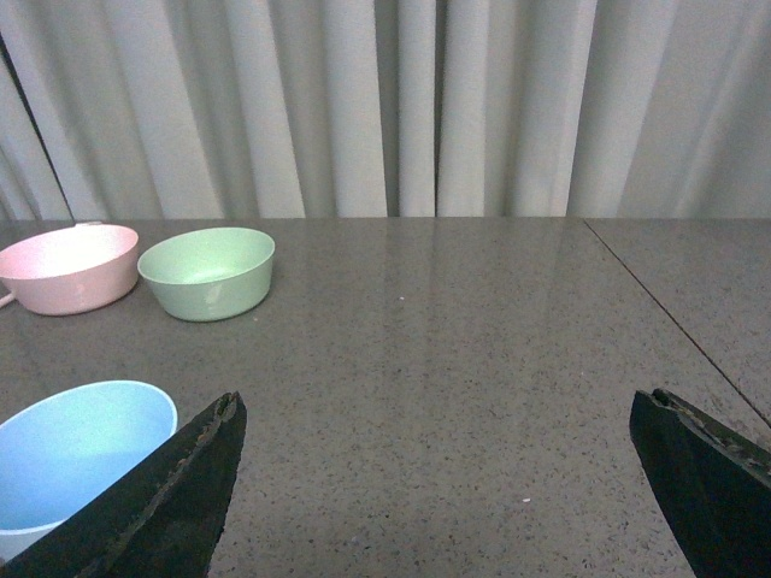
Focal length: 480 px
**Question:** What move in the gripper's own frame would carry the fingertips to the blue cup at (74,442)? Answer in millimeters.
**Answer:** left by 154 mm, then down by 102 mm, then forward by 82 mm

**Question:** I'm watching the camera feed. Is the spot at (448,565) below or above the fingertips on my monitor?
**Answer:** below

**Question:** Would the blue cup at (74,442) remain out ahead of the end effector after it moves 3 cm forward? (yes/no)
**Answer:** yes

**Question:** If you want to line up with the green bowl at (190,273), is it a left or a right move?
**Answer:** left

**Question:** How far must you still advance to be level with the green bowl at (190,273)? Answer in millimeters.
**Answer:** approx. 346 mm

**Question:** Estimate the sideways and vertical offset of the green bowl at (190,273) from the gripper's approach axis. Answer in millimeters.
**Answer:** left by 204 mm, then down by 151 mm

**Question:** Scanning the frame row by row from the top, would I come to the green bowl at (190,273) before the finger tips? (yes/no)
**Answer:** yes

